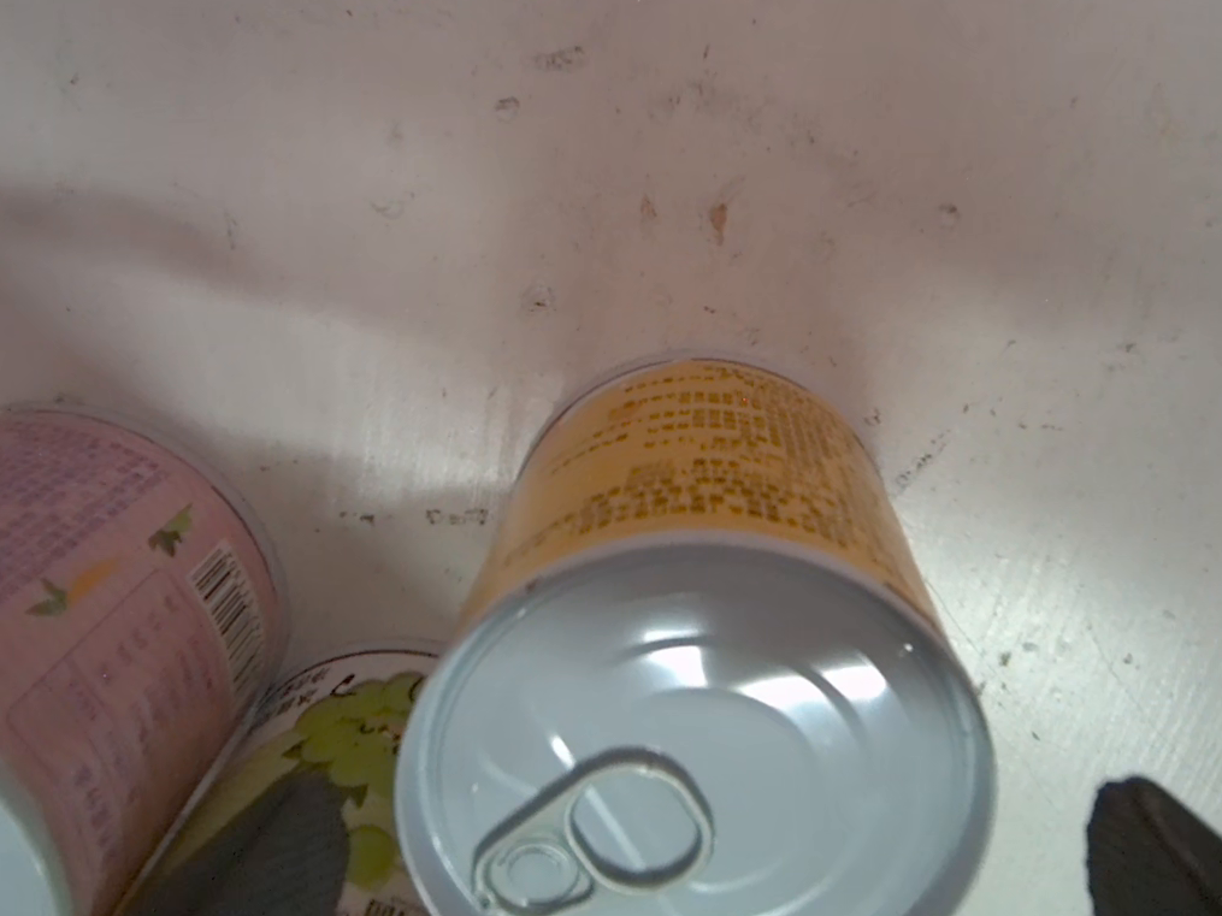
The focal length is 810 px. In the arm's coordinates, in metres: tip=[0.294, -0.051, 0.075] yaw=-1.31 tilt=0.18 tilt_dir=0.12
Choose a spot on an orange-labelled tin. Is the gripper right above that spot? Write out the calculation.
Orange-labelled tin: pixel (696, 769)
Spot straight below the gripper: (708, 781)
Offset right in the picture ≈ -0.002 m
Offset up in the picture ≈ 0.001 m
Picture right, in the arm's axes = (cos(yaw), sin(yaw)) = (cos(-1.31), sin(-1.31)) = (0.258, -0.966)
Picture up, in the arm's axes = (-sin(yaw), cos(yaw)) = (0.966, 0.258)
Move = offset right * picture right + offset up * picture up = -0.002 * (0.258, -0.966) + 0.001 * (0.966, 0.258) = (0.000, 0.002) m
Target = tip + move = (0.294, -0.051) + (0.000, 0.002) = (0.294, -0.049) m
Length of the move = sqrt(0.000^2 + 0.002^2) = 0.002 m
Lined up (within 0.02 m)? 0.002 < 0.02, so yes
